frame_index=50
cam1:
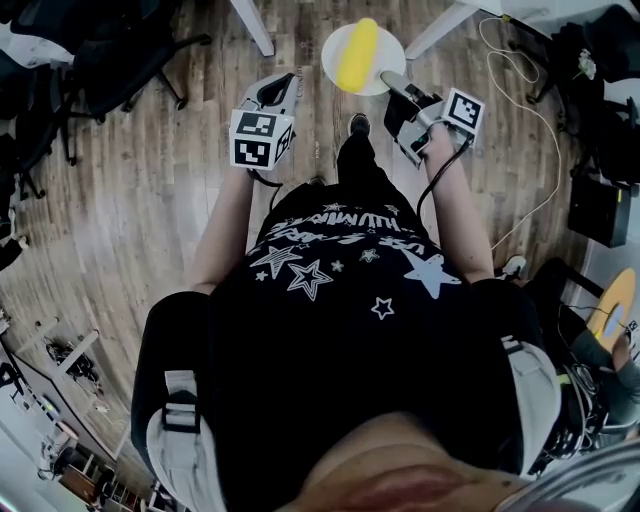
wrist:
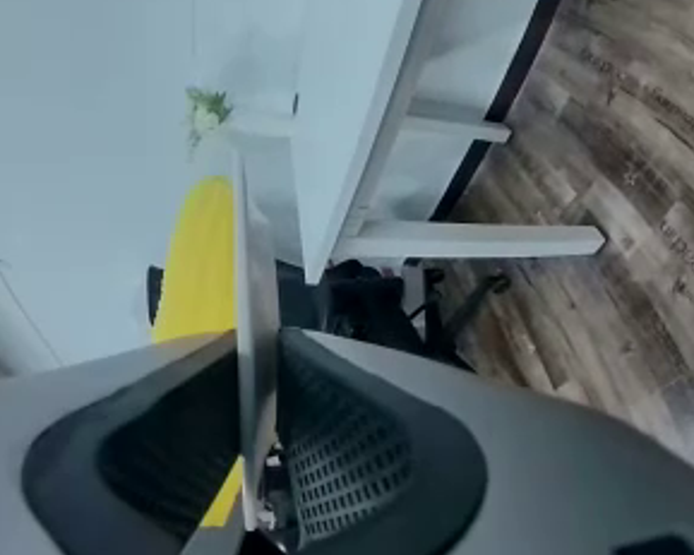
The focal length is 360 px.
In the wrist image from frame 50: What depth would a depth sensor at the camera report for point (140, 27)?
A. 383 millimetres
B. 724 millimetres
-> B.
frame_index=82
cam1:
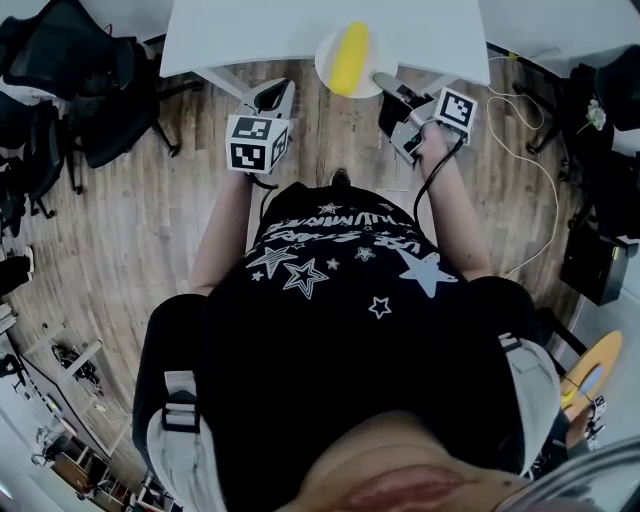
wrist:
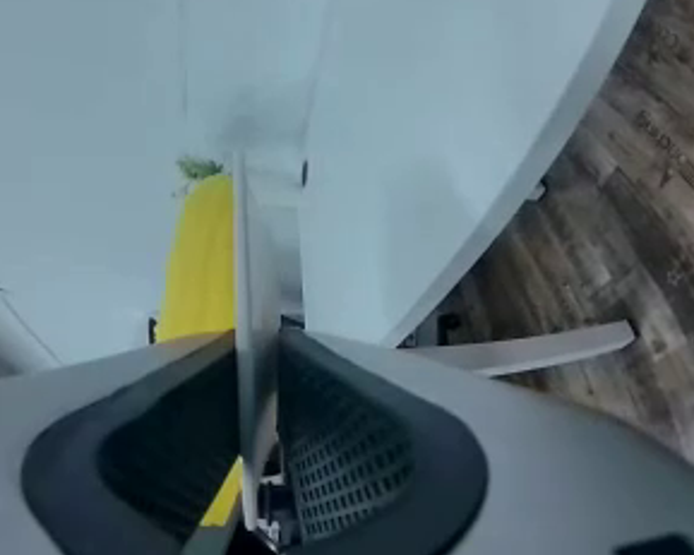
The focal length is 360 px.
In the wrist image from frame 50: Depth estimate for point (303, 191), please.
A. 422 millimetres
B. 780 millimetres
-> B.
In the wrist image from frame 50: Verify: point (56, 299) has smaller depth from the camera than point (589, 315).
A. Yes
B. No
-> B.
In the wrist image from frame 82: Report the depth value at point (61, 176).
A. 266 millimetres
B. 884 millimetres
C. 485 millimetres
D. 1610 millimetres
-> B.
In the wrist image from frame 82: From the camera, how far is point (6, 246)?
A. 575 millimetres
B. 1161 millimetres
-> B.
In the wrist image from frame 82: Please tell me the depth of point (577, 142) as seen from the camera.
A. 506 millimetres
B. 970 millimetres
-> B.
